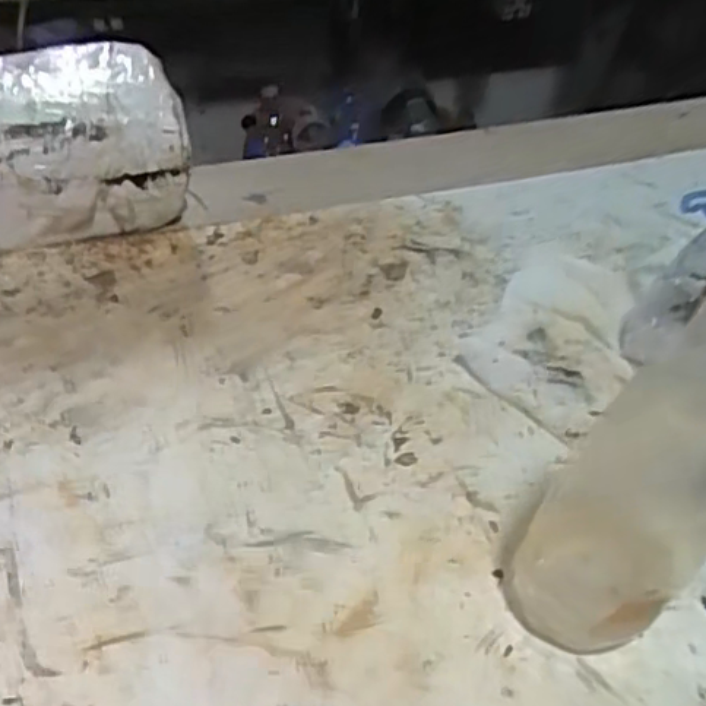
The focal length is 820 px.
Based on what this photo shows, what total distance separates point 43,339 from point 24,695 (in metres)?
0.276

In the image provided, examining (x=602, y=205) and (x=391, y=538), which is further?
(x=602, y=205)

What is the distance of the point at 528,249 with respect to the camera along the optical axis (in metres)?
0.724

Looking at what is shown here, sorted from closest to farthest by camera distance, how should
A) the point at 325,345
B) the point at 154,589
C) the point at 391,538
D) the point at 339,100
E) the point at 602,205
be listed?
the point at 154,589, the point at 391,538, the point at 325,345, the point at 602,205, the point at 339,100

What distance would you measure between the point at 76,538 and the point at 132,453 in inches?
2.87

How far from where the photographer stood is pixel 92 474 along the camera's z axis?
490mm

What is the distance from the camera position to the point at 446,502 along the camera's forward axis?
20.25 inches

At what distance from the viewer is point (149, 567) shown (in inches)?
17.39

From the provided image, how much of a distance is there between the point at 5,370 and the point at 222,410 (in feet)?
0.523

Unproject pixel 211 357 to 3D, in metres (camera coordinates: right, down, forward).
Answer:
(-0.102, 0.004, 0.590)

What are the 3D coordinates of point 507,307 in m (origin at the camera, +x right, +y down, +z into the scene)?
(0.110, -0.029, 0.660)

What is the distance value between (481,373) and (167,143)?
293mm

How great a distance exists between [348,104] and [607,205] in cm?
101.6

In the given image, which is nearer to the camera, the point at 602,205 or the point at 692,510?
the point at 692,510

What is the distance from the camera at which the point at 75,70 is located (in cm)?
65.9

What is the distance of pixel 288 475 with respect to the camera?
1.680ft

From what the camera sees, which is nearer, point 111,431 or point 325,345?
point 111,431

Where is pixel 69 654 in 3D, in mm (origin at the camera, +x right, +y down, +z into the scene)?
(-148, 156, 396)

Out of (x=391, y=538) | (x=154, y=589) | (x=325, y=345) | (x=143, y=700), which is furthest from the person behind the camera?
(x=325, y=345)

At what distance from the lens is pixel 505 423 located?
1.868ft

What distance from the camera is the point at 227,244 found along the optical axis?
2.245 ft

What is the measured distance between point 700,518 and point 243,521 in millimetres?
235

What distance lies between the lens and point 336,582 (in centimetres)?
45.5
